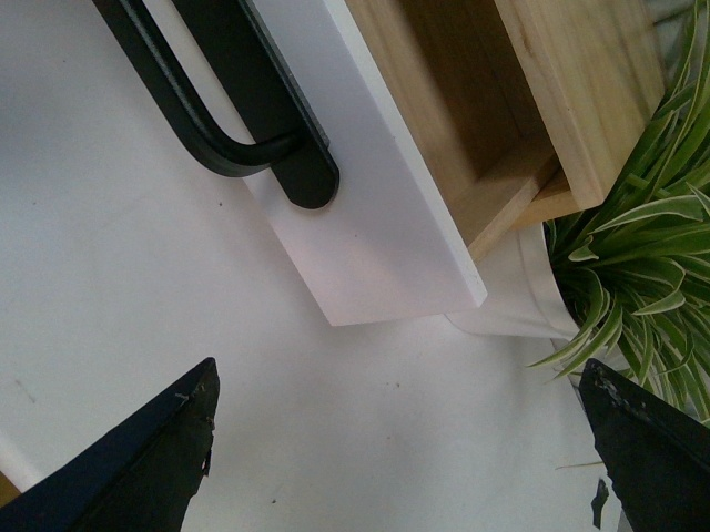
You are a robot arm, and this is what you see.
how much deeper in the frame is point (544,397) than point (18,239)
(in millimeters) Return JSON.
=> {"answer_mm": 321}
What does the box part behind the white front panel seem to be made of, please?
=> Light-coloured wood
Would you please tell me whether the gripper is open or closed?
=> The gripper is open.
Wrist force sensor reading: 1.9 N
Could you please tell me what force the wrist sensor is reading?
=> 1.9 N
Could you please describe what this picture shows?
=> A gripper's two dark fingers reach over a white surface toward a drawer-like object with a white front and a black handle, with a green striped-leaf plant in a white pot beside it.
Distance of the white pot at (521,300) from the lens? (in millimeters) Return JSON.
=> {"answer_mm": 358}
